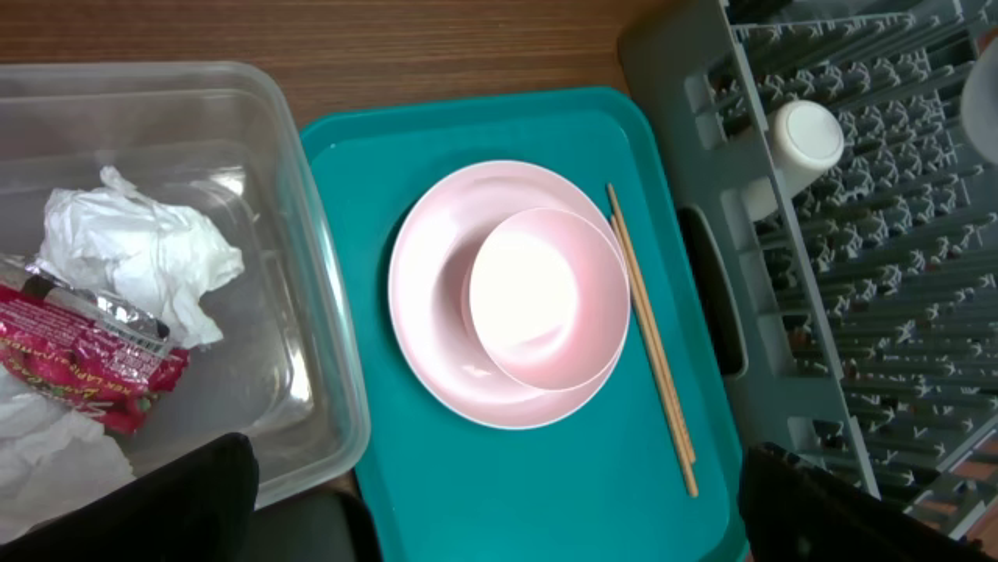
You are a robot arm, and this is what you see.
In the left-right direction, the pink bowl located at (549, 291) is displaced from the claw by four centimetres to the right.
